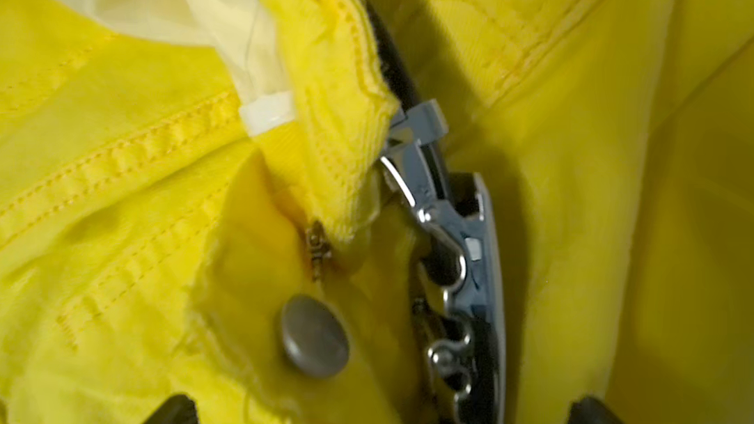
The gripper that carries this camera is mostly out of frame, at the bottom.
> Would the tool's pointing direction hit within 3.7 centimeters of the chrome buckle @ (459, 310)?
yes
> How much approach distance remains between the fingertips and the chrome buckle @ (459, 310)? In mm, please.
I'd say 13 millimeters.
